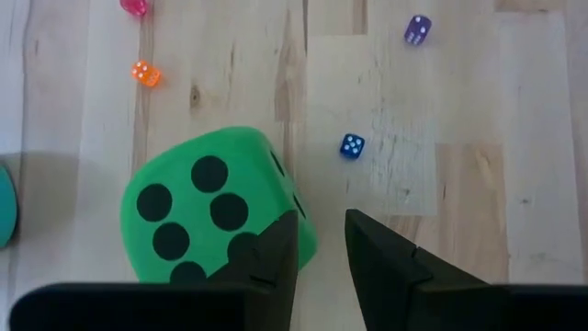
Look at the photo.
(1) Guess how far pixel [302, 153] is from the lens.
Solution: Around 21.1 centimeters
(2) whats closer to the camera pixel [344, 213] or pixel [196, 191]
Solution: Pixel [196, 191]
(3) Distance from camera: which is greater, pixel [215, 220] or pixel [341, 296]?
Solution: Pixel [341, 296]
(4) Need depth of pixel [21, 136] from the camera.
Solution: Around 23.5 centimeters
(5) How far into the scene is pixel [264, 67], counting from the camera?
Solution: Around 22.0 centimeters
